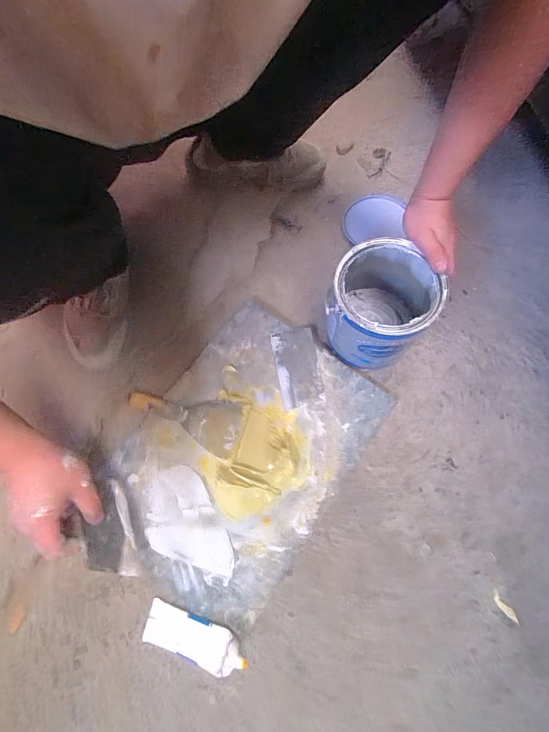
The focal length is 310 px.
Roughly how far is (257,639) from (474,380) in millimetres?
537

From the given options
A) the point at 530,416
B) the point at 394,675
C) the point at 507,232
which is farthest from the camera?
the point at 507,232

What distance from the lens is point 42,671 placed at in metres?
0.433

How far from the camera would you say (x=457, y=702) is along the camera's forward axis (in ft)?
1.379

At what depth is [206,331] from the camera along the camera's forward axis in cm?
58.0

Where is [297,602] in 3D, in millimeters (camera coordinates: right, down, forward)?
(34, 343, 454)

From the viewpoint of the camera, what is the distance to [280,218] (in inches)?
26.39

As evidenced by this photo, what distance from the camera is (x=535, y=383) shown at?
55.5cm

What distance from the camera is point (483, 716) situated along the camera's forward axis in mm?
418

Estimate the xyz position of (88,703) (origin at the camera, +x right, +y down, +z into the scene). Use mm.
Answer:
(-251, 455, 423)

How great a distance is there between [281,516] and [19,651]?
408 millimetres

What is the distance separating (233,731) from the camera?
414 mm

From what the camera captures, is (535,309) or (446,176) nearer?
(446,176)

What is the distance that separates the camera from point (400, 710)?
41.9 cm

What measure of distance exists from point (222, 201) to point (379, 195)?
0.340 metres

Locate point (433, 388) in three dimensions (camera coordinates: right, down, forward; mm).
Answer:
(285, 40, 559)

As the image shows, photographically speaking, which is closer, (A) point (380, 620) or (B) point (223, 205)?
(A) point (380, 620)

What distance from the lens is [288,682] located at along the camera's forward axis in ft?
1.410

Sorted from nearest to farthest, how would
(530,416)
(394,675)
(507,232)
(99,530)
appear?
(99,530), (394,675), (530,416), (507,232)

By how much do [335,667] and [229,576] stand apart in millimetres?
187

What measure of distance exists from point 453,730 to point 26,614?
608 millimetres

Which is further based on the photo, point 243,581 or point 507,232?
point 507,232

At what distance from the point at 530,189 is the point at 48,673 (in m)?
1.109
